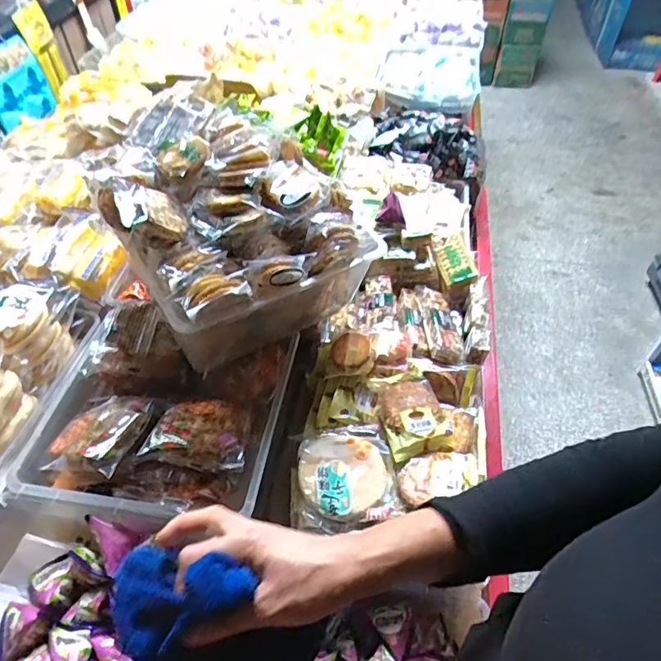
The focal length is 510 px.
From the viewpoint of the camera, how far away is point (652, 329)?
1.852 meters

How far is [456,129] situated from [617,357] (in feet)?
3.350

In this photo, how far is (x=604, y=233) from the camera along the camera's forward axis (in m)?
2.236

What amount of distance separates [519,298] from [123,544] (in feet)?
5.698

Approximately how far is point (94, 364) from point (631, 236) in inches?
89.19

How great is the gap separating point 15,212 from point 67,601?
0.651 m

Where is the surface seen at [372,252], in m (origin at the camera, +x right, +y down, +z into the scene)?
(0.054, -0.101, 0.658)

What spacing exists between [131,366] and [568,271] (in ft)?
6.158

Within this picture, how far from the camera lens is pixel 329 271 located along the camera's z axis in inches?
24.80

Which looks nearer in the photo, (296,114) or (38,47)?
(296,114)

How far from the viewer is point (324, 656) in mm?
605

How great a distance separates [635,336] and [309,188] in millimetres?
1662

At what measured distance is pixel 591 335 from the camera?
1.851m

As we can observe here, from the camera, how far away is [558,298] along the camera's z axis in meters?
1.974

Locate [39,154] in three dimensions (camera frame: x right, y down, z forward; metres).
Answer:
(-0.619, -0.375, 1.085)

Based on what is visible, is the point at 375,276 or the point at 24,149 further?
the point at 24,149

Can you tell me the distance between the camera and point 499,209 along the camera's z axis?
2315mm

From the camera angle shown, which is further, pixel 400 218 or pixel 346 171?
pixel 346 171

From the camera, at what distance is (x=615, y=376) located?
5.633ft

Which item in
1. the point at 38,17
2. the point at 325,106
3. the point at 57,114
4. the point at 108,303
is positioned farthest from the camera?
the point at 38,17

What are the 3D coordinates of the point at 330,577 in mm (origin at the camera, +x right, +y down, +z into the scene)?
(0, 168, 347)

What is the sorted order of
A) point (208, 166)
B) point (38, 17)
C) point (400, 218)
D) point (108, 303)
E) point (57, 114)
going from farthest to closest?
1. point (38, 17)
2. point (57, 114)
3. point (400, 218)
4. point (108, 303)
5. point (208, 166)

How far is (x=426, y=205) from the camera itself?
3.295 ft
